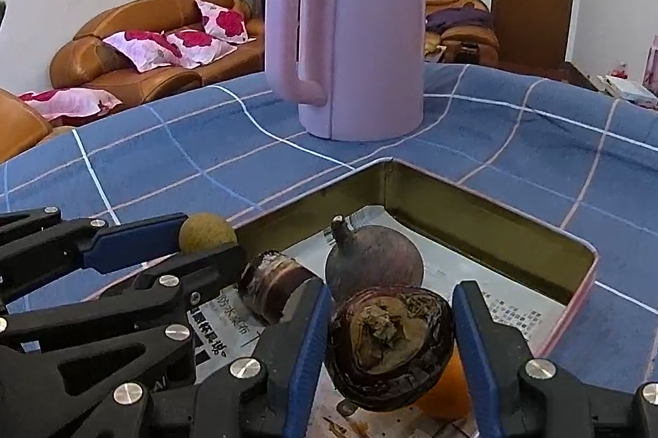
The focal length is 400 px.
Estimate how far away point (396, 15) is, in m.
0.344
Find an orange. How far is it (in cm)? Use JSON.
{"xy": [449, 391], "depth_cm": 13.8}
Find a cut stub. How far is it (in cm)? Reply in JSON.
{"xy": [273, 287], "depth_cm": 17.4}
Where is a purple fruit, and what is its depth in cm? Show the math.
Location: (378, 261)
Endpoints: (325, 264), (413, 243)
Span in pixels = sqrt((413 - 325)**2 + (264 - 243)**2) = 90 px
True span ~ 4.3 cm
Depth = focal length * true span / span in pixels = 400 * 4.3 / 90 = 19.1 cm
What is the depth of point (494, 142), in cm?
38.3
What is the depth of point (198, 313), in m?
0.183
